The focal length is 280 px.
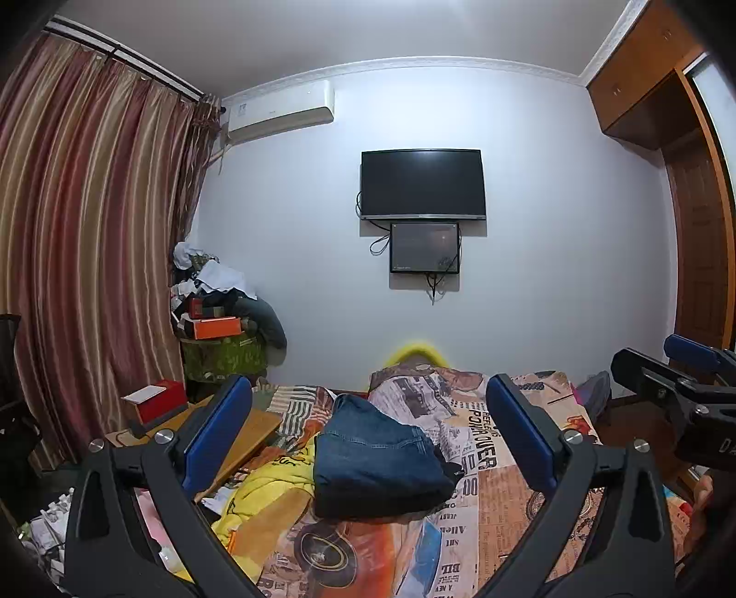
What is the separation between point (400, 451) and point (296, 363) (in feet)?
4.721

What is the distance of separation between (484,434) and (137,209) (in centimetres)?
197.1

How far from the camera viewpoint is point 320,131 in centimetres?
164.8

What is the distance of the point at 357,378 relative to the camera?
68.59 inches

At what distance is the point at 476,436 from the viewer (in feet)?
1.944

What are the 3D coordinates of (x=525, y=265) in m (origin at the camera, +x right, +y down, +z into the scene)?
(0.924, -0.182, 1.485)

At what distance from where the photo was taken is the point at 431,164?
147.8 cm

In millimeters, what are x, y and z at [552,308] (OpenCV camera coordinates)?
(1122, 79, 1467)

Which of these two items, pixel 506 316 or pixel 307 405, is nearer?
pixel 307 405

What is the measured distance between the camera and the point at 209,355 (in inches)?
55.39

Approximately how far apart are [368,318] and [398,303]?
200mm

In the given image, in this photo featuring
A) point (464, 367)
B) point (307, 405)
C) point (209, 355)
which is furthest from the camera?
point (464, 367)

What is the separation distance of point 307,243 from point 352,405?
129.8cm

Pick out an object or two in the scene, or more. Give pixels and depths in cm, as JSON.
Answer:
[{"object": "yellow garment", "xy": [267, 492], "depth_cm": 42.2}, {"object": "bed", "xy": [506, 488], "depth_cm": 40.1}]

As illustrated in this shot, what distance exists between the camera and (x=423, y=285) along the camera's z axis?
161.7cm

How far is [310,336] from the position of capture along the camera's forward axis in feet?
5.823

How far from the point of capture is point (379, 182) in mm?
1547

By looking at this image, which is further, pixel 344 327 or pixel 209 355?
pixel 344 327
